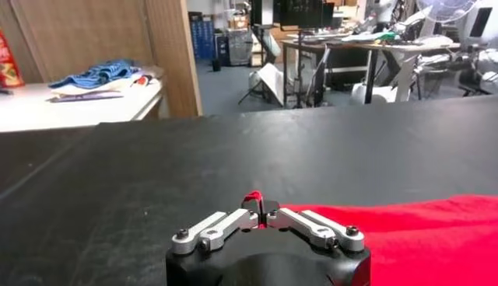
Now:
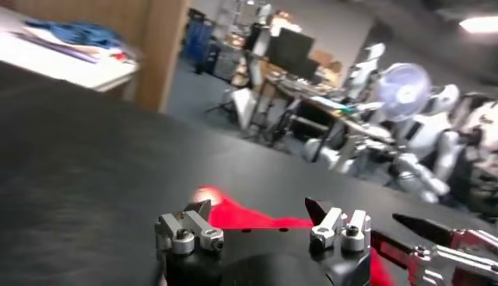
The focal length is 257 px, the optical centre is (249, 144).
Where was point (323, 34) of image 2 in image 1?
out of view
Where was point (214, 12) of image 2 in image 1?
[208, 5]
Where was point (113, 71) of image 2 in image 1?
[143, 96]
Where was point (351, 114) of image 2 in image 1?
[394, 38]
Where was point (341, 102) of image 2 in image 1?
[375, 31]
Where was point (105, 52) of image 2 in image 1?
[127, 82]
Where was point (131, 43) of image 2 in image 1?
[146, 64]
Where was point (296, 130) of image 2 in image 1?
[333, 84]
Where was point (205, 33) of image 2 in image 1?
[208, 30]
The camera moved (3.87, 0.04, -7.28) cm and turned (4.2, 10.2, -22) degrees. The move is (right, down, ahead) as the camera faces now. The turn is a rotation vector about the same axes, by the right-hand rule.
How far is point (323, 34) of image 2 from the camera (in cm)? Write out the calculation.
Match in image 1: out of view, so can't triangulate
Depth by eye ~ 679.8 cm
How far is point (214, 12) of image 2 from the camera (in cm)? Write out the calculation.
Match in image 1: (208, 5)
Lens distortion: small
Corrected for the turn = (208, 5) rotated by (-4.2, -10.2, 22) degrees = (215, 11)
Disparity in x = 215 - 214 = 1 px, too small to triangulate
Depth by eye ~ 672.5 cm
